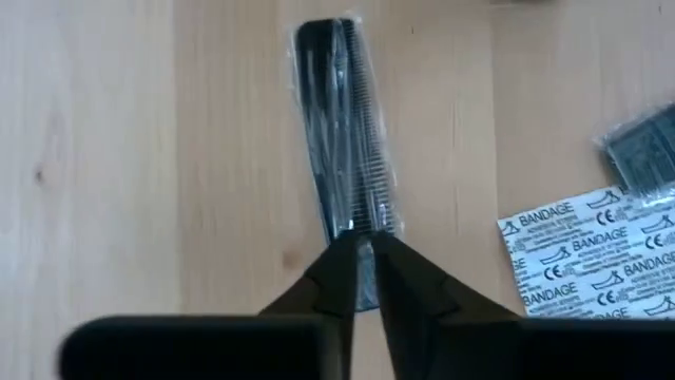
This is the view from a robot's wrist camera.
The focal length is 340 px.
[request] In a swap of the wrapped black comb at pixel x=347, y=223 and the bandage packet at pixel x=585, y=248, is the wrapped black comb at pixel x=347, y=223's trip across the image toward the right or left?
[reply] right
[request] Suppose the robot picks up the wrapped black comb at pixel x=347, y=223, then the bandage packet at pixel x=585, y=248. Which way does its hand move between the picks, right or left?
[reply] right
